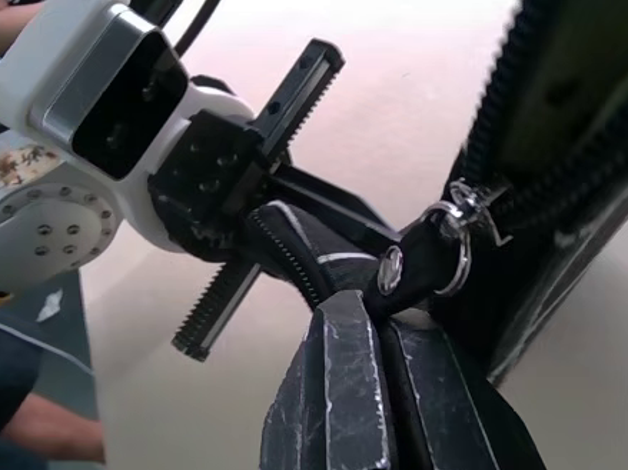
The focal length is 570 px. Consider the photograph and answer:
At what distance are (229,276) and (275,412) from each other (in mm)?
127

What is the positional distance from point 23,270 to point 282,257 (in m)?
0.17

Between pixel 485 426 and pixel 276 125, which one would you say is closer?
pixel 485 426

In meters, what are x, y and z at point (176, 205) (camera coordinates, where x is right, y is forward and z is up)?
(-0.042, 0.174, 0.009)

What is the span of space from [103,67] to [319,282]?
0.270 ft

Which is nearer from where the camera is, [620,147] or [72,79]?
[620,147]

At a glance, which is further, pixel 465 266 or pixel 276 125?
pixel 276 125

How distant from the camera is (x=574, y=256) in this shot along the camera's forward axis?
0.08 metres

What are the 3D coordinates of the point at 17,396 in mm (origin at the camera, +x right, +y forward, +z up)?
(-429, 814, -235)

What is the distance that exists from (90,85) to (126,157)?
0.03 meters

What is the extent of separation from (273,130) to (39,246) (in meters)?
0.12

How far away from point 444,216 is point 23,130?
11.9 centimetres

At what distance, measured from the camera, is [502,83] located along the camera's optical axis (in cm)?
7.4

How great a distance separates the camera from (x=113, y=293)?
316 millimetres

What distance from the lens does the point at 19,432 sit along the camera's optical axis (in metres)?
0.80

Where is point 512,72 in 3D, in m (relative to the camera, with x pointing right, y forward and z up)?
(0.026, 0.073, 0.021)

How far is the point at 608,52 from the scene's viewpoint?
0.07 m

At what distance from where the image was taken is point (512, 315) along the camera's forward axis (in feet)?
0.27

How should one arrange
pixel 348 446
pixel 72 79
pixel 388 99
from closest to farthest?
pixel 348 446, pixel 72 79, pixel 388 99

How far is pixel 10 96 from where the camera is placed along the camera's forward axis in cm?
14.2

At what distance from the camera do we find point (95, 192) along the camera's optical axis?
0.24 meters

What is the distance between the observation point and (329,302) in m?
0.08

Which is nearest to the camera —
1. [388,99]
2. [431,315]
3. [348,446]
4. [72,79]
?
[348,446]
